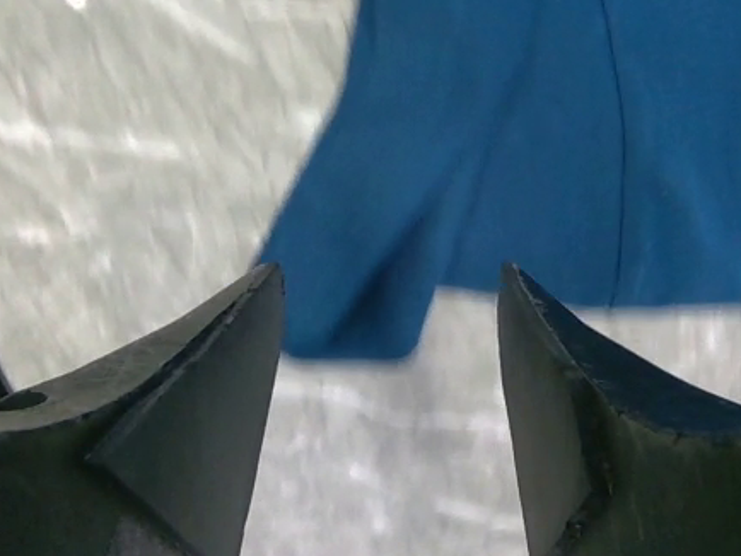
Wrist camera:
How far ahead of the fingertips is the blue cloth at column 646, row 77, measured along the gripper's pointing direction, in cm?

9.9 cm.

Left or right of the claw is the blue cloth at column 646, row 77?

Right.

